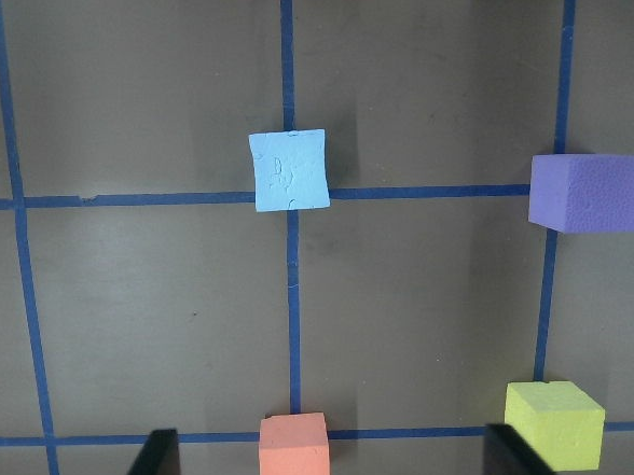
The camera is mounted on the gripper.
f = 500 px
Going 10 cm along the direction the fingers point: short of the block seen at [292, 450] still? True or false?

true

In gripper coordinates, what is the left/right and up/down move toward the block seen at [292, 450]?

left: 11 mm, then down: 140 mm

